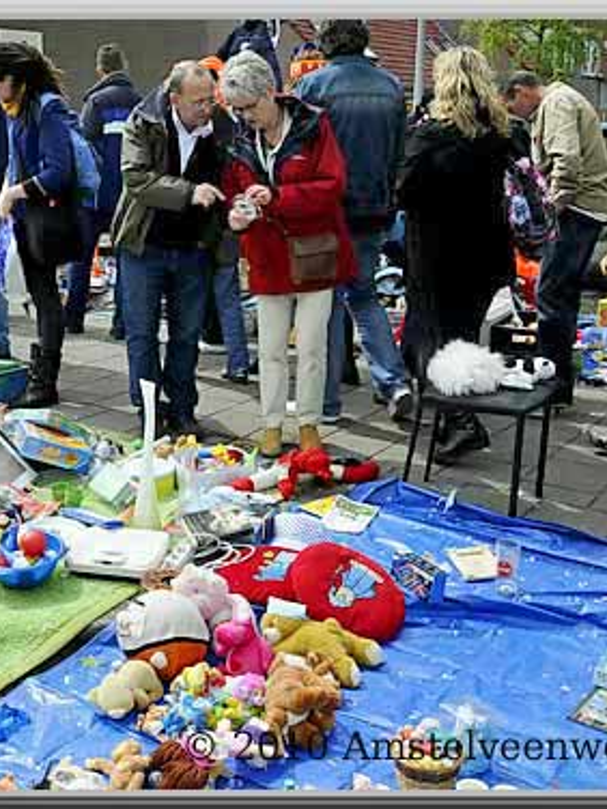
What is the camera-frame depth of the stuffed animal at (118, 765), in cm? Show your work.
Opposite edges: (86, 765), (149, 765)
Physical size across the view ≈ 15.0 cm
Size in pixels = 149 - 86 = 63 px
Focal length ≈ 1090 px
Distance = focal length · physical size / size in pixels = 1090 · 15.0 / 63 = 259.5 cm
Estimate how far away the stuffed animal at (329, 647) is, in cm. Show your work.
Opposite edges: (265, 614), (373, 668)
Physical size across the view ≈ 34.7 cm
Size in pixels = √((373 - 265)² + (668 - 614)²) = 121 px
Distance = focal length · physical size / size in pixels = 1090 · 34.7 / 121 = 312.6 cm
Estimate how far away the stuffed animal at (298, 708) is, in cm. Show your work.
Opposite edges: (301, 656), (301, 750)
Physical size across the view ≈ 23.7 cm
Size in pixels = 750 - 656 = 94 px
Distance = focal length · physical size / size in pixels = 1090 · 23.7 / 94 = 274.8 cm
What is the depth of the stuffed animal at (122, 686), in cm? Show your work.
Opposite edges: (95, 708), (156, 670)
Physical size across the view ≈ 19.0 cm
Size in pixels = √((156 - 95)² + (708 - 670)²) = 72 px
Distance = focal length · physical size / size in pixels = 1090 · 19.0 / 72 = 287.6 cm
